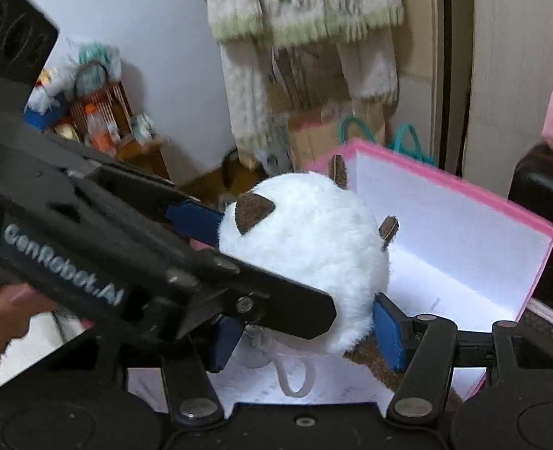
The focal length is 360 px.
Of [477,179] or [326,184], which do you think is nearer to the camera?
[326,184]

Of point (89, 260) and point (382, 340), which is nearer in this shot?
point (89, 260)

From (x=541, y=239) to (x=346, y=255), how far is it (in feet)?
0.633

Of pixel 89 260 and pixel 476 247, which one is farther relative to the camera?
pixel 476 247

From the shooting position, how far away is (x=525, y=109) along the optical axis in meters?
0.748

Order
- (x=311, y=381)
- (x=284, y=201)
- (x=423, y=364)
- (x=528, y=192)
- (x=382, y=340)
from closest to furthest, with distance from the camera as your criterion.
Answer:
(x=423, y=364) → (x=382, y=340) → (x=284, y=201) → (x=311, y=381) → (x=528, y=192)

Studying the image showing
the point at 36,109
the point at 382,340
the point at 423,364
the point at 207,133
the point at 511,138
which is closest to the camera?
the point at 423,364

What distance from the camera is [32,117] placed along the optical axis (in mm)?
922

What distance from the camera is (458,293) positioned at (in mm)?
308

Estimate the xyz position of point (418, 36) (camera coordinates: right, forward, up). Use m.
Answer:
(0.435, 0.977, 0.595)

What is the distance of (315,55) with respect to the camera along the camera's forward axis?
127.2cm

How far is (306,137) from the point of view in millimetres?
1089

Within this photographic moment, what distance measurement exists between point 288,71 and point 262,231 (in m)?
1.435

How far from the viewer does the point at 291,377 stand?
0.919 ft

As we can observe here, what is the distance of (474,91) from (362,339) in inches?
37.39

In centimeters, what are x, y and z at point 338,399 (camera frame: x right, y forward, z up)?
(4.6, 25.8, -13.6)

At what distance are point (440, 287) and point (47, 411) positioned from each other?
33.3cm

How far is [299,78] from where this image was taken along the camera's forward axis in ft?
4.675

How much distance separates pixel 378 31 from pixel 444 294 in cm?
97.2

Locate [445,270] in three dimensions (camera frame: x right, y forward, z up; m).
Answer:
(0.163, 0.325, -0.044)

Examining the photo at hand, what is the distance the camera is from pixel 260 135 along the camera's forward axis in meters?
1.016

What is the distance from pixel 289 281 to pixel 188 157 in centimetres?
153.7

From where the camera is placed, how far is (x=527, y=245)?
234mm
